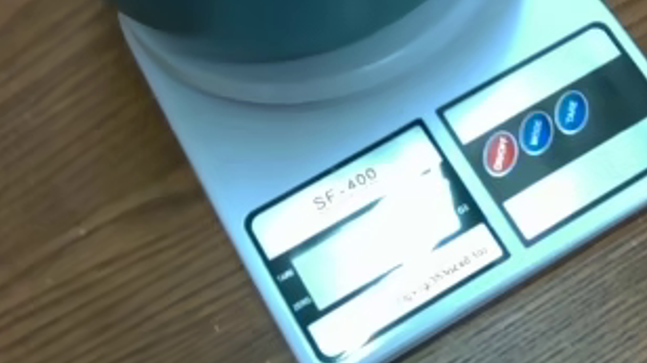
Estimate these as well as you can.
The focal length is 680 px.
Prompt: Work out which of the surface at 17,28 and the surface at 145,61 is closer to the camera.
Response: Pretty sure it's the surface at 145,61.

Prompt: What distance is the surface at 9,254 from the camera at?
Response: 26.5 centimeters.

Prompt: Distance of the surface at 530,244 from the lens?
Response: Looks like 20.9 centimeters.

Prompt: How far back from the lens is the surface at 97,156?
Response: Approximately 27.5 centimeters.

